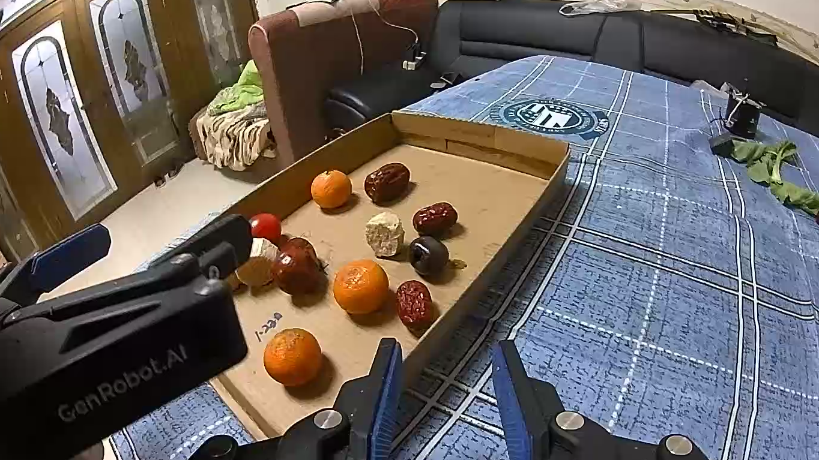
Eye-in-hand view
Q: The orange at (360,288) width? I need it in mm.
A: 32 mm.
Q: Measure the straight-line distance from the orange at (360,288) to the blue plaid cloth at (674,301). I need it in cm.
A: 20.0 cm.
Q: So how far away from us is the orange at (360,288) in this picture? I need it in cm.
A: 20.4 cm.
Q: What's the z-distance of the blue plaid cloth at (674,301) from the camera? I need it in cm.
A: 20.9 cm.
